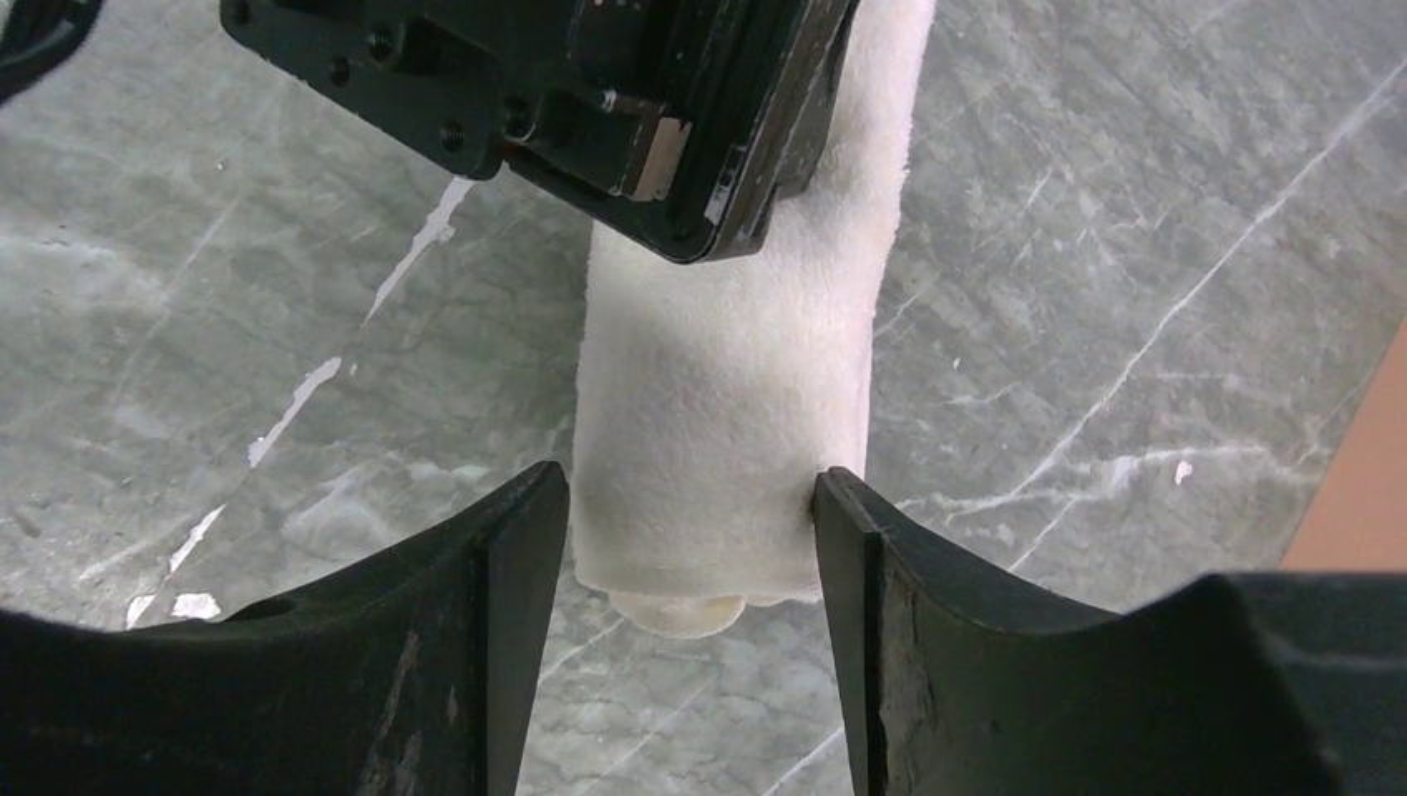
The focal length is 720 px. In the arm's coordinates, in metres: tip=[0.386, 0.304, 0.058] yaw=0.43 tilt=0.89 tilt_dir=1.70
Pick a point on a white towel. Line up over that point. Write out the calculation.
White towel: pixel (725, 347)
Going straight down, the gripper lands at: (681, 481)
Offset right in the image ≈ 0.008 m
Offset up in the image ≈ 0.029 m
Image right, in the arm's axes = (cos(yaw), sin(yaw)) = (cos(0.43), sin(0.43)) = (0.909, 0.417)
Image up, in the arm's axes = (-sin(yaw), cos(yaw)) = (-0.417, 0.909)
Move = offset right × image right + offset up × image up = 0.008 × (0.909, 0.417) + 0.029 × (-0.417, 0.909) = (-0.005, 0.030) m
Target = tip + move = (0.386, 0.304) + (-0.005, 0.030) = (0.381, 0.334) m
Distance to move = √((-0.005)² + 0.030²) = 0.030 m
Lined up to begin with (within 0.02 m)? 0.030 ≥ 0.02, so no
